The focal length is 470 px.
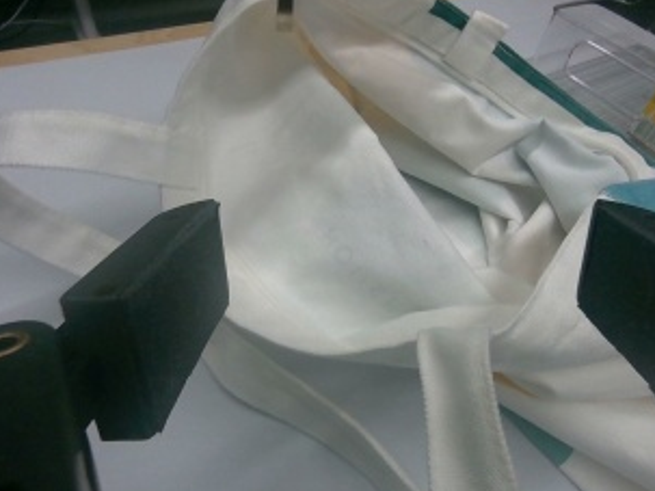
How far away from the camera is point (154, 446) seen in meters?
0.205

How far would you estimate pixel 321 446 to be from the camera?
20.9 centimetres

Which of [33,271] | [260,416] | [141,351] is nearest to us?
[141,351]

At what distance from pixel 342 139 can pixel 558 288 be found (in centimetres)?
13.0

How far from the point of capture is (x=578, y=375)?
7.27 inches

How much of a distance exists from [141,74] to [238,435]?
0.992ft

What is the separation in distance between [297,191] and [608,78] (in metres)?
0.302

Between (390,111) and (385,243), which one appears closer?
(385,243)

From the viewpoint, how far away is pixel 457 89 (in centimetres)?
27.3

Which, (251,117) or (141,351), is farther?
(251,117)

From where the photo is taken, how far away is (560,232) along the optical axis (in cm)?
27.2

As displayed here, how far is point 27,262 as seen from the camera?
0.261 metres

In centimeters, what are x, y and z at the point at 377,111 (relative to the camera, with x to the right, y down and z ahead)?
(3.2, -8.5, 29.5)

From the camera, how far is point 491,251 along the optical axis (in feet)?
0.918

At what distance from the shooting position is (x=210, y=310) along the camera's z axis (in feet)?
0.323

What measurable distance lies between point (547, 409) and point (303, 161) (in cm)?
16.9

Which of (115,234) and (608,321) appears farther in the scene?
(115,234)

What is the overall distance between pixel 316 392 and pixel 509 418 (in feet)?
0.312

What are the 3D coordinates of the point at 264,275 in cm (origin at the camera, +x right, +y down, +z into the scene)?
(-3.0, 1.5, 23.6)

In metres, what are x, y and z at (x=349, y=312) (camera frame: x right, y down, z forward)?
(0.011, 0.032, 0.227)

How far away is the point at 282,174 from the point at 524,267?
14.5 centimetres

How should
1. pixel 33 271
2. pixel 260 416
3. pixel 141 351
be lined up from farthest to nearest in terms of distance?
1. pixel 33 271
2. pixel 260 416
3. pixel 141 351

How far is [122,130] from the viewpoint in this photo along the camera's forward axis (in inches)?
7.74
